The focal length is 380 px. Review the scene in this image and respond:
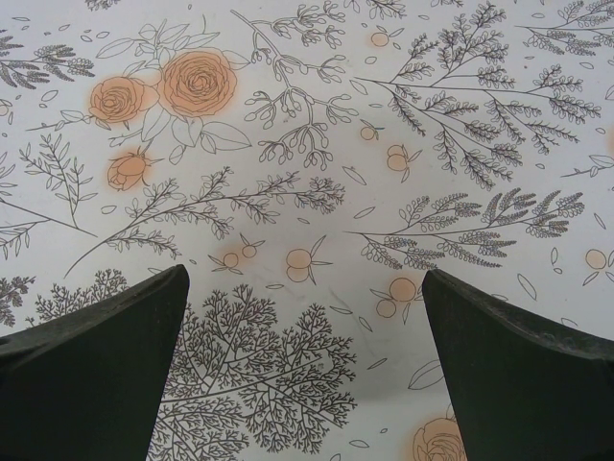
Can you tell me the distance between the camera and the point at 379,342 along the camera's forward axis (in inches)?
6.32

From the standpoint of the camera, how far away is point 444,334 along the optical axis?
12.6 cm

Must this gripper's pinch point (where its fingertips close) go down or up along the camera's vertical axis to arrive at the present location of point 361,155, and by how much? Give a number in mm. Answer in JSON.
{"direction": "up", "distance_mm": 54}

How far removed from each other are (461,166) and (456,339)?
0.094 m

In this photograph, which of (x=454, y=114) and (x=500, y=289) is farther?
(x=454, y=114)

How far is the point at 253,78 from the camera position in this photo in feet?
0.626

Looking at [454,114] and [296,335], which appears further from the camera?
[454,114]

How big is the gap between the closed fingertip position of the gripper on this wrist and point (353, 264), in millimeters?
29

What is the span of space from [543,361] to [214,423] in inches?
5.03

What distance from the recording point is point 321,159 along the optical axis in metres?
0.180

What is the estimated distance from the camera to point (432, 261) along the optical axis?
0.169 meters

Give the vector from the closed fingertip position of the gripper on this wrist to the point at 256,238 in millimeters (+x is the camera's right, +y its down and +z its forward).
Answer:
(-22, -15, 22)

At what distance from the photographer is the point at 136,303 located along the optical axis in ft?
0.349

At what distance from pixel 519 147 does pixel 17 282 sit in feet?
0.791

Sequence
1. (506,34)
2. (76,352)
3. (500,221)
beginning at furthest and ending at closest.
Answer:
(506,34), (500,221), (76,352)

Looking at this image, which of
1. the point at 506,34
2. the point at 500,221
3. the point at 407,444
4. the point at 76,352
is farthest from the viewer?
the point at 506,34

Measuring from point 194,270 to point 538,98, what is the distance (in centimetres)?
18.8

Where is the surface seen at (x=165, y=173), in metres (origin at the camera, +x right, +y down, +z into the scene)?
(-0.068, -0.026, 0.179)

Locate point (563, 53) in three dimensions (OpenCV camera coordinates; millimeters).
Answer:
(133, -91, 195)

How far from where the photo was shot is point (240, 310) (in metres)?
0.164

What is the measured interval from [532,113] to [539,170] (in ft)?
0.099

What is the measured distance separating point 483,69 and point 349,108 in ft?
0.239

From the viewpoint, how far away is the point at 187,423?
153 millimetres

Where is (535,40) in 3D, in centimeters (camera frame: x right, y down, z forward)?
(11.9, -9.9, 19.6)

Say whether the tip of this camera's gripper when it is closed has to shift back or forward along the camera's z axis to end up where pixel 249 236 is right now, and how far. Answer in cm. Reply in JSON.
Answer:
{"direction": "forward", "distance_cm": 2.2}

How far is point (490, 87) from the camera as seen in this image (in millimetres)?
190
